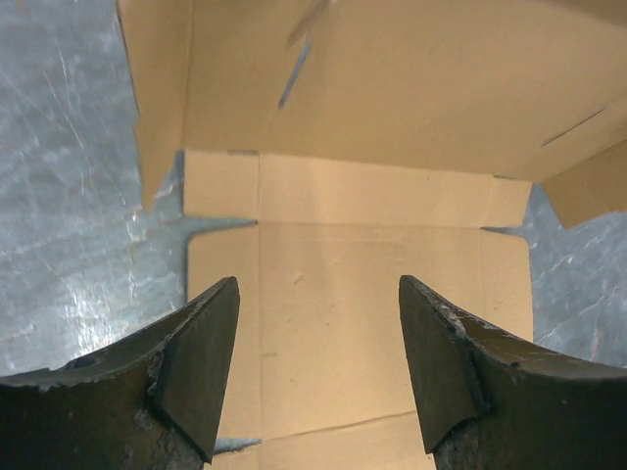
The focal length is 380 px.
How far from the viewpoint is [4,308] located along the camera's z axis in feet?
0.837

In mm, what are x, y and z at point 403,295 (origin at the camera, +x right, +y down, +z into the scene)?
(30, 22, 139)

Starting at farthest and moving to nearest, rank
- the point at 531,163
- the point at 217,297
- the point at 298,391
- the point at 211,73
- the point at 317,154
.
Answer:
the point at 531,163 → the point at 317,154 → the point at 298,391 → the point at 211,73 → the point at 217,297

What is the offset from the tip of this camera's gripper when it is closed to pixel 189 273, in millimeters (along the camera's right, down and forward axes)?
(-101, 12, 154)

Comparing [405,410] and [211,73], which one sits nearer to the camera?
[211,73]

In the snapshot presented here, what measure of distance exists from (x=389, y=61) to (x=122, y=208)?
0.219m

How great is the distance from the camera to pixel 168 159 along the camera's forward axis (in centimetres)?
29.6

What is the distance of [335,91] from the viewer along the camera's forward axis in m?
0.259

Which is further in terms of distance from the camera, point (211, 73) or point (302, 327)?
point (302, 327)

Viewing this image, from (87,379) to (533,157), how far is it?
433 millimetres

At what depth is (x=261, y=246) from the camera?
0.328 meters

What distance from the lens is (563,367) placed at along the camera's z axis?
2.48 inches

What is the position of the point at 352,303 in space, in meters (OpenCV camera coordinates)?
(0.030, 0.064, 0.356)

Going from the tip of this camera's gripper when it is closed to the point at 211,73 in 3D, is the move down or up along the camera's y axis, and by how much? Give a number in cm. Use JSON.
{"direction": "up", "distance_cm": 11.7}

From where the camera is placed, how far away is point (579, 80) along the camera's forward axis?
26.8 centimetres

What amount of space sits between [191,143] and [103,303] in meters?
0.138

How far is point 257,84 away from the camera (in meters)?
0.245

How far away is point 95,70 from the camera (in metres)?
0.292

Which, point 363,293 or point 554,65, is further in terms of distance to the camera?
point 363,293

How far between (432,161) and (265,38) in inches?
9.14

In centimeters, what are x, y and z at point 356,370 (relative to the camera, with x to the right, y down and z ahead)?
(3.3, 12.5, 35.0)

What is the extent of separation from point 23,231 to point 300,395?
9.64 inches

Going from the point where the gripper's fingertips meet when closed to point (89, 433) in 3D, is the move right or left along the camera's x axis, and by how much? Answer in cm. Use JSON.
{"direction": "left", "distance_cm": 3.2}

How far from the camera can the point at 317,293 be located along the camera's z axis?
0.343 metres

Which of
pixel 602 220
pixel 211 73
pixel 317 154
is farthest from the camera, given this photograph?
pixel 602 220

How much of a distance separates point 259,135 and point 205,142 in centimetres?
4.4

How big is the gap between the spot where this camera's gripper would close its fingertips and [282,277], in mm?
187
